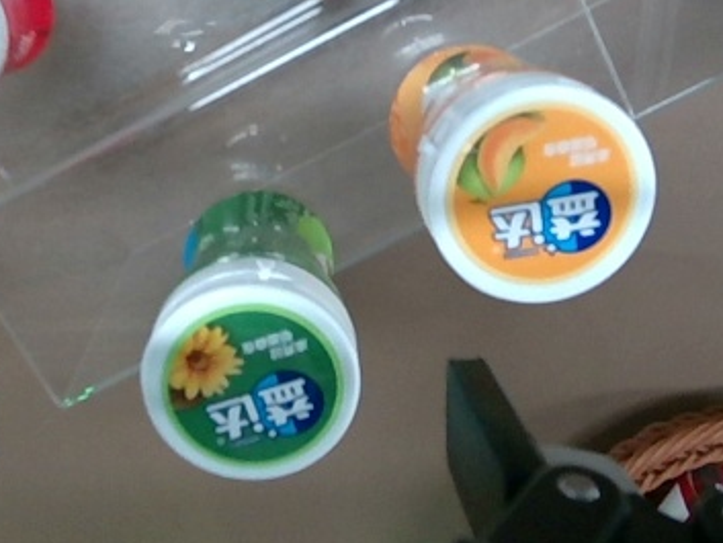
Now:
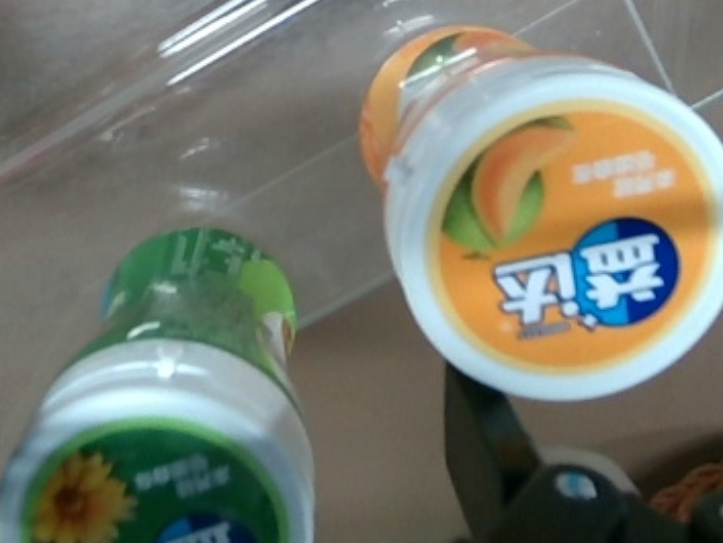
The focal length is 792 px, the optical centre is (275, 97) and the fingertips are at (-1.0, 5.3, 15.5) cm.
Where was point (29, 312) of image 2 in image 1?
[124, 252]
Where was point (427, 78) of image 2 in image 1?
[444, 85]
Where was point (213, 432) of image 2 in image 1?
[297, 315]
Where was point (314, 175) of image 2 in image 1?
[349, 153]
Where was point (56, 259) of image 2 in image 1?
[147, 211]
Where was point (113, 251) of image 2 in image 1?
[191, 207]
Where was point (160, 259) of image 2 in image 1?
[236, 211]
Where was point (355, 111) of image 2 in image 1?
[384, 106]
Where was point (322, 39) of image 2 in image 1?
[360, 52]
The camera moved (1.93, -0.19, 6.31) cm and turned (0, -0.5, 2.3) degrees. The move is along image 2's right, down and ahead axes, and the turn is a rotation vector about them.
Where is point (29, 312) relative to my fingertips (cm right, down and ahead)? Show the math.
In image 1: (124, 252)
Lens distortion: small
Corrected for the turn = (124, 252) rotated by (0, 0.5, -2.3) degrees = (137, 258)
Parallax in x = 137 − 29 = 108 px
Pixels from centre = 137 − 275 = -138 px
Depth = (focal length × move right − pixels from centre × move ahead) / parallax = (792 × 1.93 − (-138) × 6.31) / 108 = (1528.56 − (-870.78)) / 108 = 2399.34 / 108 = 22.2 cm
Right of the camera = (x − centre x) × depth / focal length = (29 − 275) × 22.2 / 792 = -6.9 cm
Down from the camera = (y − centre y) × depth / focal length = (312 − 97) × 22.2 / 792 = 6.0 cm
From the fingertips = (right, down, depth) − fingertips = (-6.9, 6.0, 22.2) − (-1.0, 5.3, 15.5) = (-5.9, 0.7, 6.7) cm
Would the fingertips close on that exact spot? no
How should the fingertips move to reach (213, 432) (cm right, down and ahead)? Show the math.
In image 1: (297, 315)
Lens distortion: small
Corrected for the turn = (297, 315) rotated by (0, 0.5, -2.3) degrees = (313, 314)
Parallax in y = 314 − 432 = -118 px
Pixels from centre = 314 − 97 = 217 px
Depth = (focal length × move down − pixels from centre × move ahead) / parallax = (792 × (-0.19) − 217 × 6.31) / (-118) = (-150.48 − 1369.27) / (-118) = -1519.75 / (-118) = 12.9 cm
Right of the camera = (x − centre x) × depth / focal length = (213 − 275) × 12.9 / 792 = -1.0 cm
Down from the camera = (y − centre y) × depth / focal length = (432 − 97) × 12.9 / 792 = 5.5 cm
From the fingertips = (right, down, depth) − fingertips = (-1.0, 5.5, 12.9) − (-1.0, 5.3, 15.5) = (0.0, 0.2, -2.6) cm
Would the fingertips close on that exact spot? maybe
